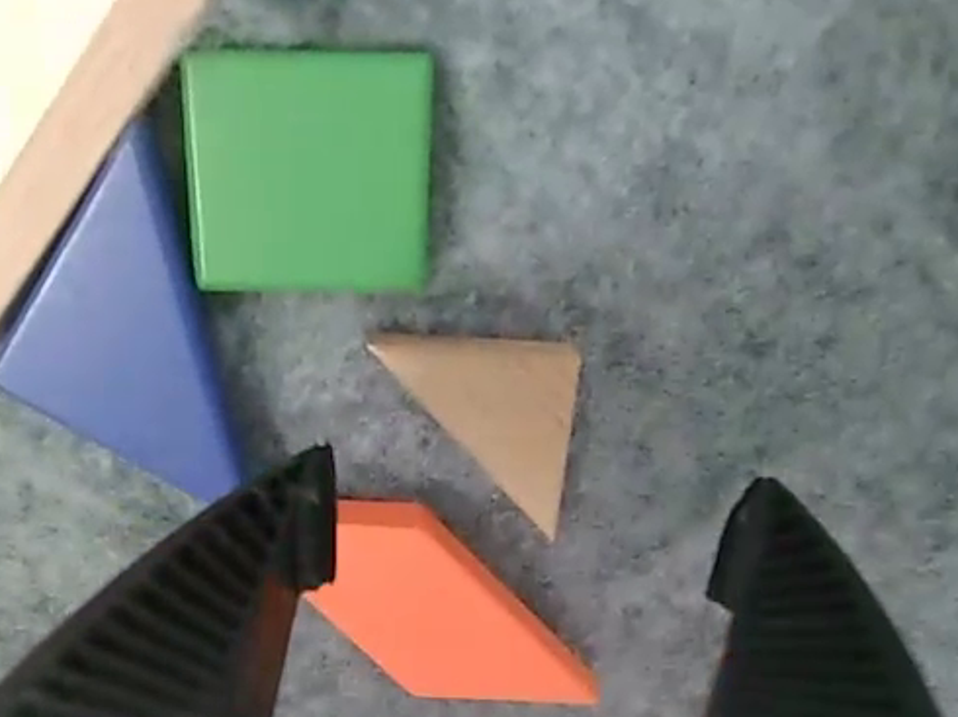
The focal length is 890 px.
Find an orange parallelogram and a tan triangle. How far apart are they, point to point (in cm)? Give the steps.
Orange parallelogram: pixel (446, 620), depth ≈ 15.7 cm
Tan triangle: pixel (493, 407), depth ≈ 14.7 cm
Difference in the image plane ≈ 3.9 cm
Depth difference = 15.7 − 14.7 = 1.0 cm
Total distance = √(difference in the image plane² + depth difference²) = √(3.9² + 1.0²) = 4.0 cm
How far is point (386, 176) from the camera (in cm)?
13.0
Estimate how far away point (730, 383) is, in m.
0.149
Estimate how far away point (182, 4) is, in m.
0.121
